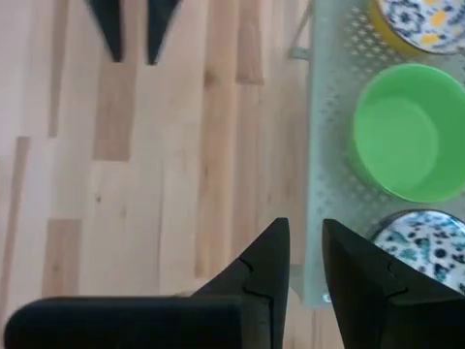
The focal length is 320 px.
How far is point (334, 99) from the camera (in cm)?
31.2
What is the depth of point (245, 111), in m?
0.436
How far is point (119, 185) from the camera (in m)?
0.399
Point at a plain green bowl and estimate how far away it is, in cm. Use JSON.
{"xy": [417, 146], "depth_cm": 30.5}
